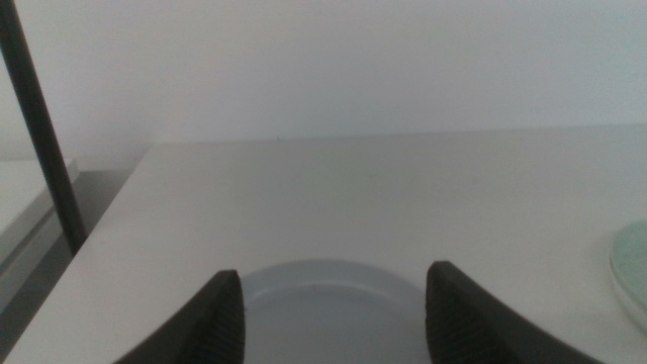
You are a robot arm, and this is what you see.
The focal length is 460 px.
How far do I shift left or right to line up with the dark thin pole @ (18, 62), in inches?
It's 9.6 in to the left.
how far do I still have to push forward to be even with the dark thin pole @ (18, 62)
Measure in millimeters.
The dark thin pole @ (18, 62): 273 mm.
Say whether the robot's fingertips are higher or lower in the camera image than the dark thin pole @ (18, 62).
In the camera image, the robot's fingertips appear lower than the dark thin pole @ (18, 62).
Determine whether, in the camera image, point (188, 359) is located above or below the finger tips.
Point (188, 359) appears below the finger tips in the camera image.
